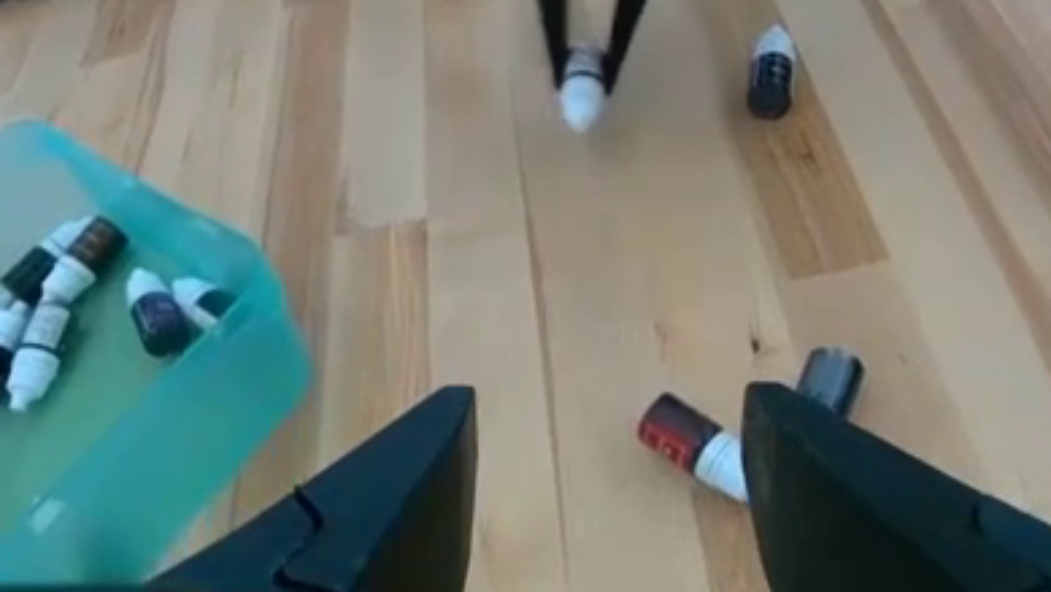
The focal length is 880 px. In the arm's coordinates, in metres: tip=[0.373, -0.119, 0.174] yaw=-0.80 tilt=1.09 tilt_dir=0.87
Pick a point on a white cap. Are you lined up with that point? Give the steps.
White cap: pixel (579, 87)
Going straight down, the gripper lands: below the picture
Error right in the picture ≈ -0.017 m
Error up in the picture ≈ 0.249 m
Picture right, in the arm's axes = (cos(yaw), sin(yaw)) = (cos(-0.80), sin(-0.80)) = (0.697, -0.717)
Picture up, in the arm's axes = (-sin(yaw), cos(yaw)) = (0.717, 0.697)
Move = error right * picture right + error up * picture up = -0.017 * (0.697, -0.717) + 0.249 * (0.717, 0.697) = (0.167, 0.186) m
Goal = tip + move = (0.373, -0.119) + (0.167, 0.186) = (0.540, 0.067) m
Distance to move = sqrt(0.167^2 + 0.186^2) = 0.250 m
Lined up (within 0.02 m)? 0.250 >= 0.02, so no
